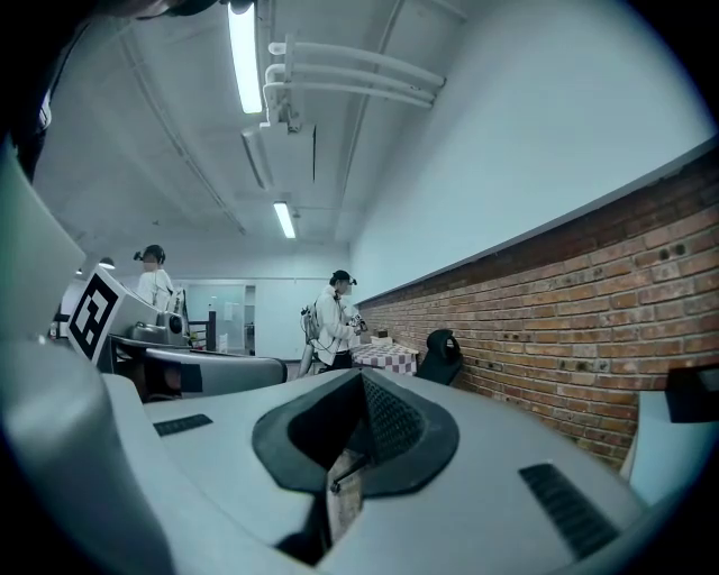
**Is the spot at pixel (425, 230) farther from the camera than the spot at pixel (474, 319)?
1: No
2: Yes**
2

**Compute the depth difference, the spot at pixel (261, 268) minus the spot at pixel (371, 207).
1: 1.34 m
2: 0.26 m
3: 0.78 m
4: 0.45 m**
1

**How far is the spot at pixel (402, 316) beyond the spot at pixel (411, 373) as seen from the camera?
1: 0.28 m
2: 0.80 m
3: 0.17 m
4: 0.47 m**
4

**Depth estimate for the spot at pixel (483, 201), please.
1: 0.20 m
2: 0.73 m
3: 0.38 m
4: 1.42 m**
2

